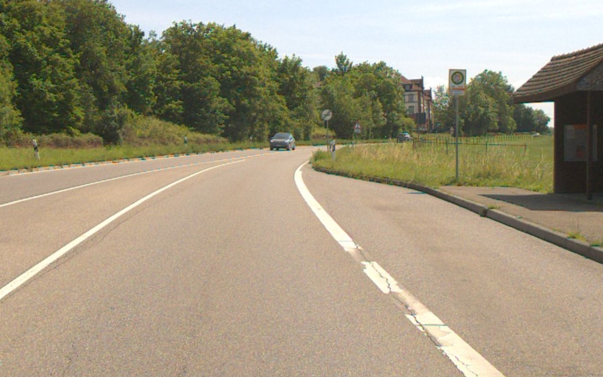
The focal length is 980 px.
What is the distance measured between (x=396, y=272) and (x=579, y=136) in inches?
543

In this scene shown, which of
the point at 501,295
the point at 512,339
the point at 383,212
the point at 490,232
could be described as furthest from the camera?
the point at 383,212

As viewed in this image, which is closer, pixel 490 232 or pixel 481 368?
pixel 481 368

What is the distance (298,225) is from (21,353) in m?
10.1

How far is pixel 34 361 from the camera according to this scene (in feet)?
21.7

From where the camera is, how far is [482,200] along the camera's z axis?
20954mm

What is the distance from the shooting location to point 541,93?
21331 mm

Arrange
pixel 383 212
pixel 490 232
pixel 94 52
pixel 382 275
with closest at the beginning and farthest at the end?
1. pixel 382 275
2. pixel 490 232
3. pixel 383 212
4. pixel 94 52

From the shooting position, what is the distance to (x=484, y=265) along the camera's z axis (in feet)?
38.6

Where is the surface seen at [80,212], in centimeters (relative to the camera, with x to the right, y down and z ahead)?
(-426, 45, 1864)

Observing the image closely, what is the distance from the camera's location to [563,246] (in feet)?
45.6

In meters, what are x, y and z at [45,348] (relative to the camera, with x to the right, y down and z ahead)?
(-1.82, 1.09, 6.87)

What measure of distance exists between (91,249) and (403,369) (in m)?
7.00

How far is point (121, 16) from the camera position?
228ft

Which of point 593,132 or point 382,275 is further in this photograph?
point 593,132

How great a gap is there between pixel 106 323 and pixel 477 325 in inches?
119

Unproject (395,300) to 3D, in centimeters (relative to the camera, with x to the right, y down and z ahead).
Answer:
(87, 100, 935)

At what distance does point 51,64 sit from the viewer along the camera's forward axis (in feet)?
198

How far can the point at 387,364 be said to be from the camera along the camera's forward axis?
6.79 meters

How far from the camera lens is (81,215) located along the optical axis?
17.9 meters

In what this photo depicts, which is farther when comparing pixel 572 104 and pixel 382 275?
pixel 572 104

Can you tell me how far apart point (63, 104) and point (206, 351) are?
5910 centimetres

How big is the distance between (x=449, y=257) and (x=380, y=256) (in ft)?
2.85
